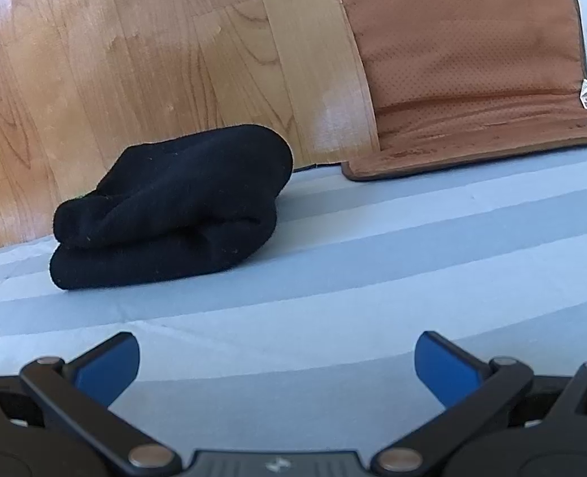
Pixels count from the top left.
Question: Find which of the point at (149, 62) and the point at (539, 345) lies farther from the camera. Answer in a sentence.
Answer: Of the point at (149, 62) and the point at (539, 345), the one sitting further away is the point at (149, 62).

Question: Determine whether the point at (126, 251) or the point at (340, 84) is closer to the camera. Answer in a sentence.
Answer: Between the point at (340, 84) and the point at (126, 251), the nearer to the camera turns out to be the point at (126, 251).

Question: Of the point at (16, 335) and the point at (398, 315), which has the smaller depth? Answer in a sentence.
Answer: Comparing the point at (16, 335) with the point at (398, 315), the nearer to the camera is the point at (398, 315).

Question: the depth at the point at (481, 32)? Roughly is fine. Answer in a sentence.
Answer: From the lens, the point at (481, 32) is about 439 millimeters away.

